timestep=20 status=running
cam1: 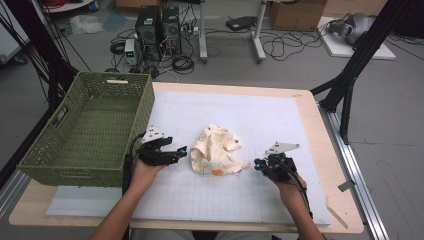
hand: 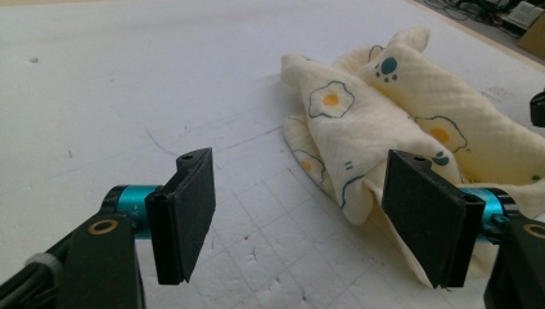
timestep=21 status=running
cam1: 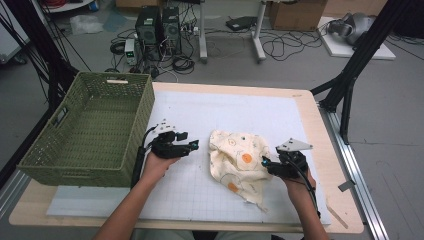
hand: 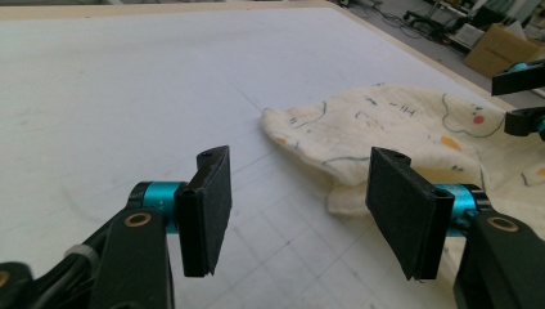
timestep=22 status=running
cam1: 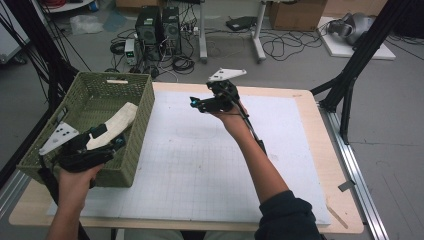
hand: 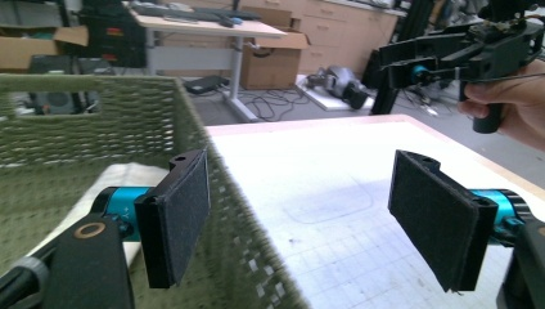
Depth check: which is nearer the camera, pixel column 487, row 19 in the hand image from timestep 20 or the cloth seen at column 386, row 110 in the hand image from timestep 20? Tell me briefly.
The cloth seen at column 386, row 110 in the hand image from timestep 20, it seems.
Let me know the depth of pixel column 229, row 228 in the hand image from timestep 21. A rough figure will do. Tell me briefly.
Maybe 16 centimeters.
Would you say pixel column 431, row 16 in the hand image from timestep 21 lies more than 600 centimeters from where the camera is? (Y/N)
N
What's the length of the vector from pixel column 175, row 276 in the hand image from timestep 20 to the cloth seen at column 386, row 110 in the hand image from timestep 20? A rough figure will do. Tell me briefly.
Roughly 14 centimeters.
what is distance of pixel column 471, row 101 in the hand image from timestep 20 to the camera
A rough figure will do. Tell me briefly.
16 centimeters, roughly.
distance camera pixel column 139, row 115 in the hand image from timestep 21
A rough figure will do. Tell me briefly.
It's about 20 centimeters away.
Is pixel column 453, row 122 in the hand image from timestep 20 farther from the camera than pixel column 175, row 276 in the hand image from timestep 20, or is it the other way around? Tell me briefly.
Pixel column 453, row 122 in the hand image from timestep 20, it's more distant.
